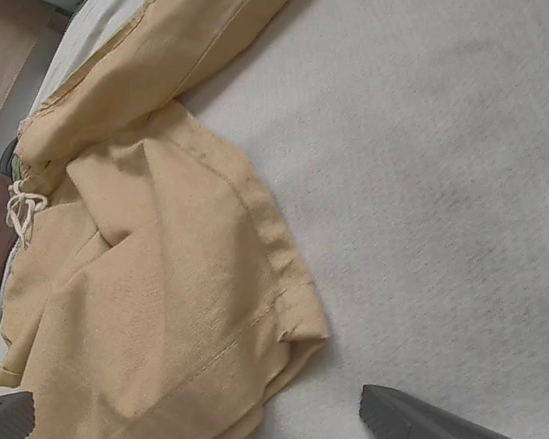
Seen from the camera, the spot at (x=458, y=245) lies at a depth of 8 cm.
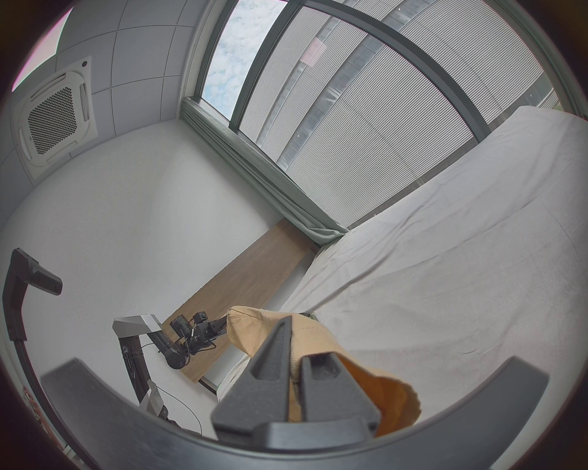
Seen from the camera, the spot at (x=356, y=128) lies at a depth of 93 cm.
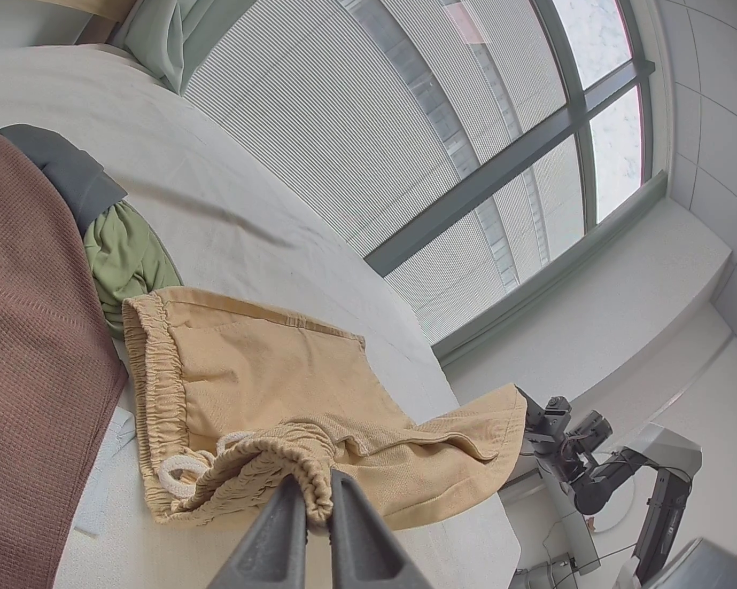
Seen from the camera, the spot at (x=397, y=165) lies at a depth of 130 cm.
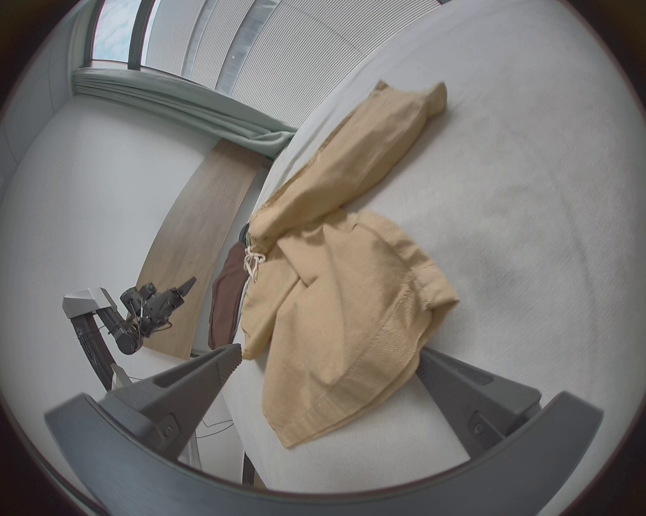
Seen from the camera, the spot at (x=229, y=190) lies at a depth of 104 cm.
